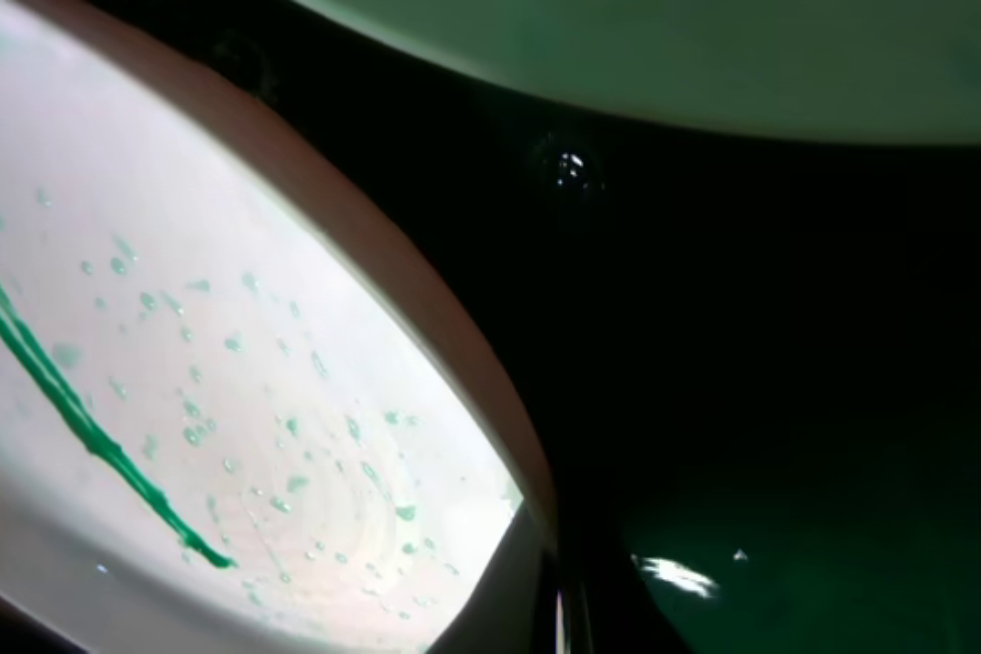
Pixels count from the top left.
Which direction, left or right, aligns the end effector with the white plate at <193, 400>?
[a] right
[b] left
b
